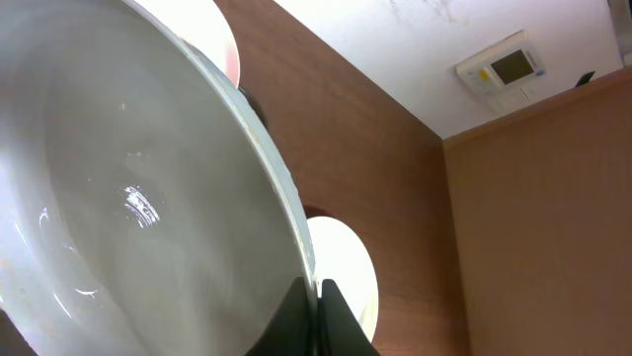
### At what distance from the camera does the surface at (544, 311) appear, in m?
0.573 metres

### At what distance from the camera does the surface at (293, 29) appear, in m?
0.535 metres

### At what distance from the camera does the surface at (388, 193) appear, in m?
0.585 metres

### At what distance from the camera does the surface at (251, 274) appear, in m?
0.114 metres

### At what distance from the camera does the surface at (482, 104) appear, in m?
0.723 metres

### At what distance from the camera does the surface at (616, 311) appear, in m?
0.513 metres

